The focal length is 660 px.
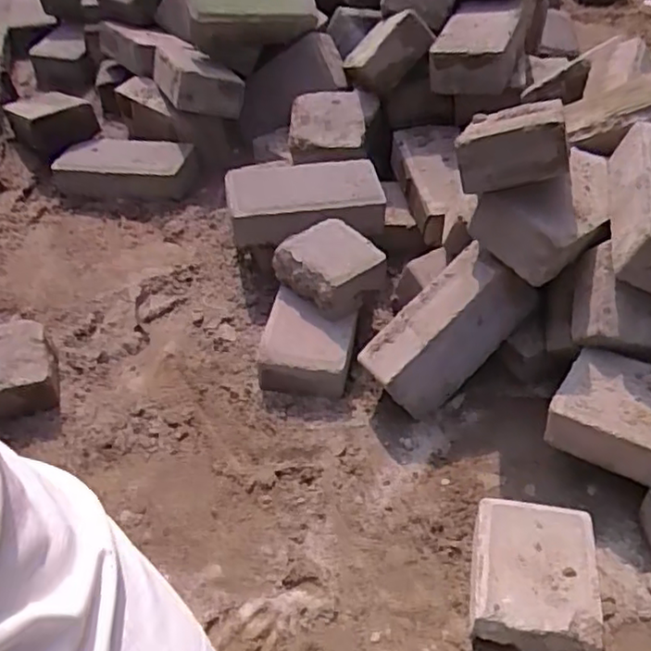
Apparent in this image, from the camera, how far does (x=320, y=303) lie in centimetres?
79.6

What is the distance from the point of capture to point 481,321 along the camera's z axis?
0.733 metres

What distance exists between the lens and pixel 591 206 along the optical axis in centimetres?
68.4

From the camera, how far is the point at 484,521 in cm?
60.9

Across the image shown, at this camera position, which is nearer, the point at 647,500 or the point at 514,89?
the point at 647,500

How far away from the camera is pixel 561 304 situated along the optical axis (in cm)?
72.4

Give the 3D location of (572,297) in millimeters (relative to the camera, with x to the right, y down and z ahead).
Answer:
(271, -30, 709)

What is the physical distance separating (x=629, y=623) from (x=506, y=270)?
363 millimetres

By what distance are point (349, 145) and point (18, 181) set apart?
21.77 inches

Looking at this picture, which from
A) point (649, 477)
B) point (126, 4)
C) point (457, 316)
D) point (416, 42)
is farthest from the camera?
point (126, 4)

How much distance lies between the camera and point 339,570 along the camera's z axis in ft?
2.094

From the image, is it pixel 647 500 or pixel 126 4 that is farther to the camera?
pixel 126 4

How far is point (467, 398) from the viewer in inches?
30.16

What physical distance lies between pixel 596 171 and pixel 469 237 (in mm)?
164

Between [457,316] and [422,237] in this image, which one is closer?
[457,316]

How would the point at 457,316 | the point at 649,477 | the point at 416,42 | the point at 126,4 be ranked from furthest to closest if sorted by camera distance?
the point at 126,4 > the point at 416,42 > the point at 457,316 > the point at 649,477

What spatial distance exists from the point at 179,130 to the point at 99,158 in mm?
138

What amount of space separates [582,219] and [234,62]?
2.298ft

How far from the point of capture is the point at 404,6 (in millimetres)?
961

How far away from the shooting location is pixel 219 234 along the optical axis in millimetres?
972

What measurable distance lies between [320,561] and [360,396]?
21.1 cm

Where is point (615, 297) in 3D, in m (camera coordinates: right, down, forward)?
(0.292, -0.028, 0.652)

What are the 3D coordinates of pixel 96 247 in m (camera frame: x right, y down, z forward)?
(-0.339, -0.115, 0.999)
